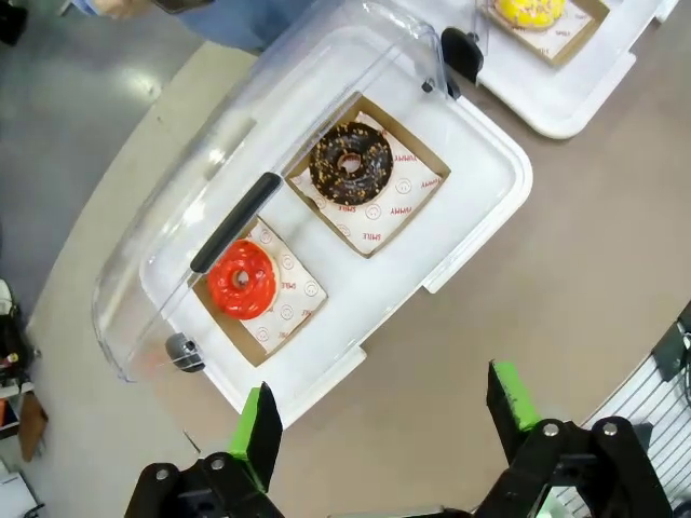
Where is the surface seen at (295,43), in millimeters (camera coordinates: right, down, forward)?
(-40, -177, 279)

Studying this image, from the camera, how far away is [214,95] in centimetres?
150.7

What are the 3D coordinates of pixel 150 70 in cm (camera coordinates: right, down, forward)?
(-97.5, -97.3, 163.3)

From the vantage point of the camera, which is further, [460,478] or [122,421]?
[122,421]

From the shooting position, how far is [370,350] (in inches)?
17.72

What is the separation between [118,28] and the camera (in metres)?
1.723

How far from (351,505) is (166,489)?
0.473 meters

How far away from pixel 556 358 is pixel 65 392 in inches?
98.44

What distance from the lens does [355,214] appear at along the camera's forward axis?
0.438 metres

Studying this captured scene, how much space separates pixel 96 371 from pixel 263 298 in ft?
6.113

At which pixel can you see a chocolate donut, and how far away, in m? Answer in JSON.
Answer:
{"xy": [351, 164], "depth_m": 0.425}

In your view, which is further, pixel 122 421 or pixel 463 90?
pixel 122 421

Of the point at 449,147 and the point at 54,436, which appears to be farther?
the point at 54,436

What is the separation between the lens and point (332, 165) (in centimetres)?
41.4

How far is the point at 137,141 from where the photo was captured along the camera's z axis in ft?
5.361

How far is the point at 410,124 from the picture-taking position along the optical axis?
417 mm

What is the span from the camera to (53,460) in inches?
77.08

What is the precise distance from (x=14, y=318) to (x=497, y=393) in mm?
2974

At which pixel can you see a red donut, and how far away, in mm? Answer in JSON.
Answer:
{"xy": [243, 278], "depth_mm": 463}
